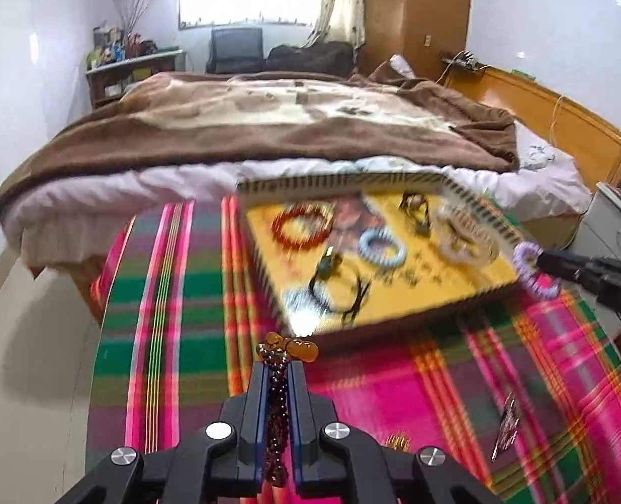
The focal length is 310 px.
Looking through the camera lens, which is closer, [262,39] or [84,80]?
[84,80]

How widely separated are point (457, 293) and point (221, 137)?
614 millimetres

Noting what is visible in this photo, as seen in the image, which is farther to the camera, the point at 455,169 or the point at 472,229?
the point at 455,169

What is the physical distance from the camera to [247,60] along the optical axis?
2.177 meters

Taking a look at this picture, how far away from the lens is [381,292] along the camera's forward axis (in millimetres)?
279

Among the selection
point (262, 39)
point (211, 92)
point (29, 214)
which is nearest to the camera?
point (29, 214)

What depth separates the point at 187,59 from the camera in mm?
2097

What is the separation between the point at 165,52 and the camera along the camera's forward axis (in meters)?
1.757

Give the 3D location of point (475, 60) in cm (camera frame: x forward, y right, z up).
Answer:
(156.3, 113.1, 131.1)

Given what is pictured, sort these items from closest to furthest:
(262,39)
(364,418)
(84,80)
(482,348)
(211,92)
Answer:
(364,418) → (482,348) → (211,92) → (84,80) → (262,39)

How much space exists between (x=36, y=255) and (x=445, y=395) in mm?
726

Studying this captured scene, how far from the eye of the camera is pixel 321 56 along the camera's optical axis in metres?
2.088

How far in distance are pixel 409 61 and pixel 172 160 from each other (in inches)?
75.95

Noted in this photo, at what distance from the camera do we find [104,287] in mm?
335

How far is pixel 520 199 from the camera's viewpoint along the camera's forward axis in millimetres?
737

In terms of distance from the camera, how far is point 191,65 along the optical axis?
2127 millimetres

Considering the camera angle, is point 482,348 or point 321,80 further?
point 321,80

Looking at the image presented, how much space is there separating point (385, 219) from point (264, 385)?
312 millimetres

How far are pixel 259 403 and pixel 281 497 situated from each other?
0.364ft

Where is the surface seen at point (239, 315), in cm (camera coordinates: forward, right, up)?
(24.7, -5.8, -5.2)

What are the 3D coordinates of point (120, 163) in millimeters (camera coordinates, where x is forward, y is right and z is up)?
(510, -367, 188)

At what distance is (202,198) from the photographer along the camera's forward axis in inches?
21.12

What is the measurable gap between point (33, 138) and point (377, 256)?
1.838 m
